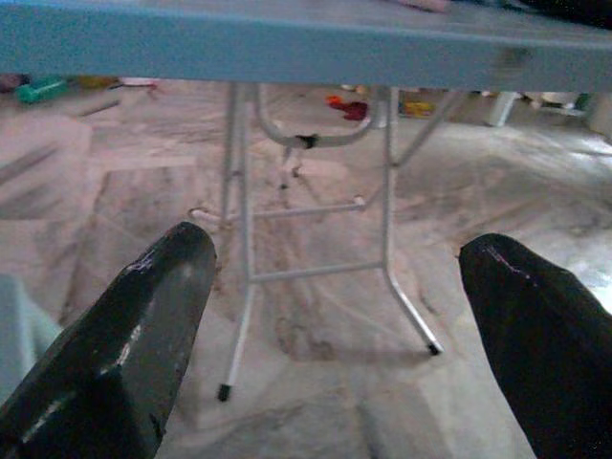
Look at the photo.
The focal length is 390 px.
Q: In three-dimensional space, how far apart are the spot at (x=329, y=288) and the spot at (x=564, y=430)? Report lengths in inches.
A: 38.9 inches.
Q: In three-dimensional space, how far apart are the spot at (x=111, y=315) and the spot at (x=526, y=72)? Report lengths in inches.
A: 15.0 inches.
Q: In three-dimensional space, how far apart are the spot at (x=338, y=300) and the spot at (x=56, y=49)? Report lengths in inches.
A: 34.6 inches.
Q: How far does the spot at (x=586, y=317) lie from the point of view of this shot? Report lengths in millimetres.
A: 63 millimetres.
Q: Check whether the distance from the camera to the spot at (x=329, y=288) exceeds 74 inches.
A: No.
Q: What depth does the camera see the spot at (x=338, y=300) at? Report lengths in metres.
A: 1.019 metres.
